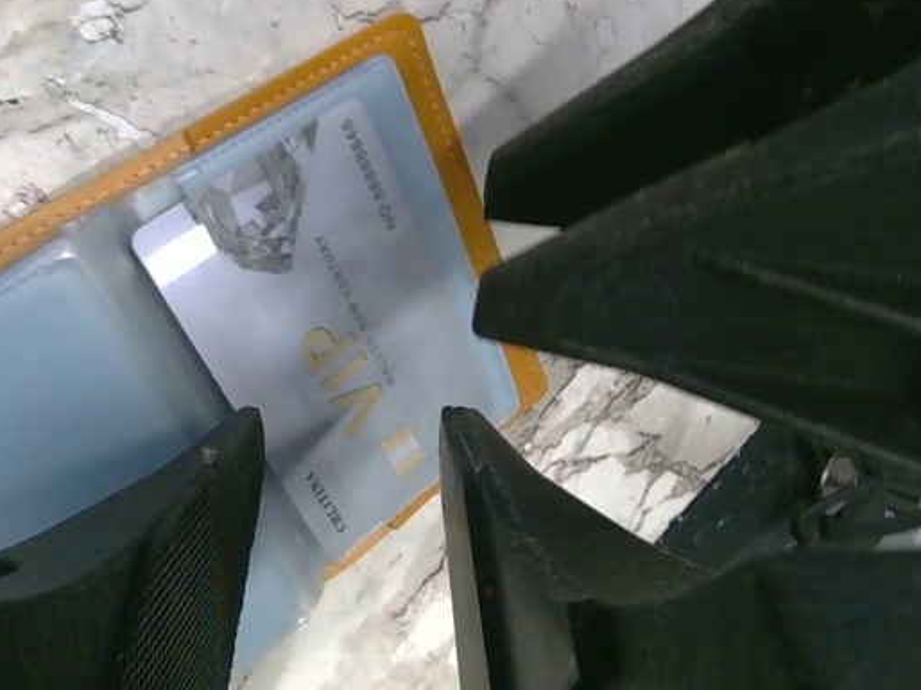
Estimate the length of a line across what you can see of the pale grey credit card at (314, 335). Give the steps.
True size ~ 5.5 cm
Edges: (224, 392), (436, 260)
Size in pixels = sqrt((436 - 224)**2 + (392 - 260)**2) = 250 px
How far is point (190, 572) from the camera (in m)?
0.090
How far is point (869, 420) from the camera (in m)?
0.117
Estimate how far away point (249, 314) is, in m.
0.150
